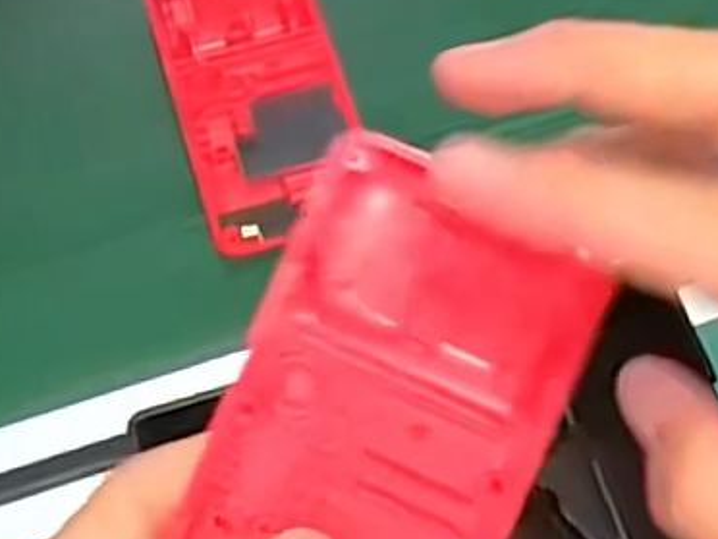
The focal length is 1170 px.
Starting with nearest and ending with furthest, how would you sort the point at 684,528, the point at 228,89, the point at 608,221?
1. the point at 608,221
2. the point at 684,528
3. the point at 228,89

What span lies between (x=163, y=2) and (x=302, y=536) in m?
0.266

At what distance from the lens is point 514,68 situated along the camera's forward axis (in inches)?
8.50

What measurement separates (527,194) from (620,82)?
0.033 m

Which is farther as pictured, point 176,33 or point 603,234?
point 176,33

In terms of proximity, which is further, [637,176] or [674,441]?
[674,441]

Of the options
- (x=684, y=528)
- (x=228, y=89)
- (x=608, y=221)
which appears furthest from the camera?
(x=228, y=89)

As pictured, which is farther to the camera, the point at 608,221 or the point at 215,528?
the point at 215,528

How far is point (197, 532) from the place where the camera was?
0.784ft

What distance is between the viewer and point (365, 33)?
1.290 metres

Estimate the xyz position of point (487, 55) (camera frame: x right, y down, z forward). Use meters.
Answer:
(0.024, -0.040, 0.217)

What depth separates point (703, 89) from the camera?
21.1 centimetres

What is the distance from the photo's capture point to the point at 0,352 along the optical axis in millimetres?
1155

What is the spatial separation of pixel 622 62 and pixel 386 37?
108.8cm

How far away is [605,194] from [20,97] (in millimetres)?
1012

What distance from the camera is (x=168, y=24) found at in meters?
0.436

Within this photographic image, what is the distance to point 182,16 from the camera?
0.441 m

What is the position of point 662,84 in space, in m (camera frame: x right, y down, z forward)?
(0.054, -0.033, 0.212)

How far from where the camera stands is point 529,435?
0.781ft

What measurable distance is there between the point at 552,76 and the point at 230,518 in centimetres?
10.8

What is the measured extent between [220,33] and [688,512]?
0.926 ft

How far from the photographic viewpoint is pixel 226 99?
1.382ft

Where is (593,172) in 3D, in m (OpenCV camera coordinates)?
(0.039, -0.016, 0.196)
